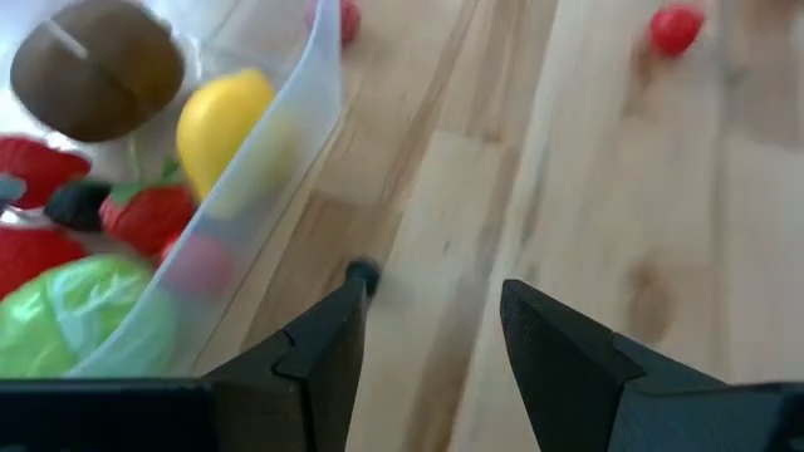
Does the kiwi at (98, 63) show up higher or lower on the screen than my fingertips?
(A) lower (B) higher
(B)
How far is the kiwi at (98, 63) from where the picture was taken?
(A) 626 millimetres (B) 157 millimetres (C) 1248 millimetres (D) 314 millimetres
(B)
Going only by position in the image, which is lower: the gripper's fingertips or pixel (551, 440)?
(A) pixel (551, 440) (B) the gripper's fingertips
(A)
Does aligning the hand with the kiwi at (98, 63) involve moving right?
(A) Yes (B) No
(B)
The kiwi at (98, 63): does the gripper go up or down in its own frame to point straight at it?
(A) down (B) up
(B)
